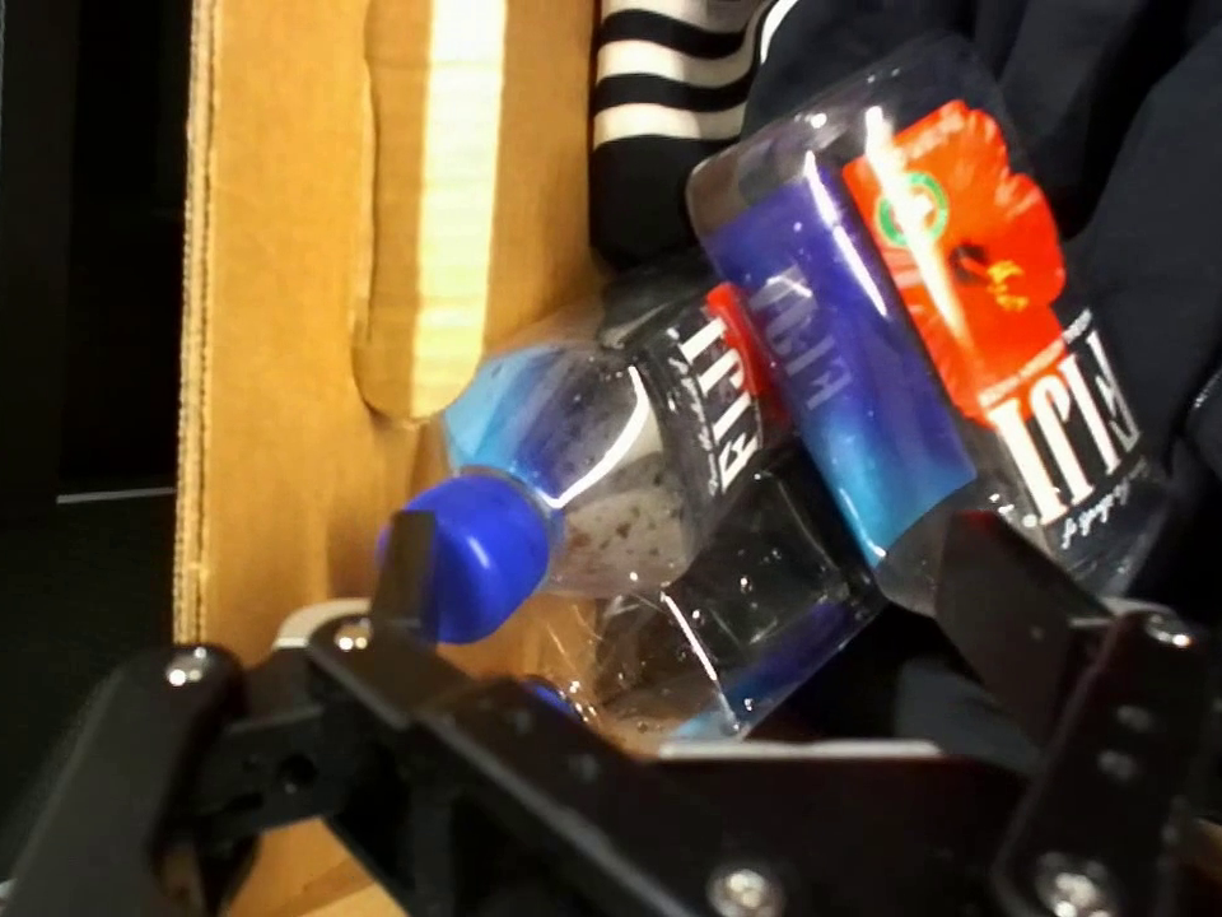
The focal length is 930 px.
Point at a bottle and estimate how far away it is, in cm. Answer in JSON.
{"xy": [610, 424], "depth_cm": 20.6}
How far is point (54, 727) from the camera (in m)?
1.923
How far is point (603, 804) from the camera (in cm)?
8.1
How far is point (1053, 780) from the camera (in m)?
0.083
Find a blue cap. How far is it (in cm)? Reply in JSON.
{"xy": [491, 549], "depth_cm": 17.6}
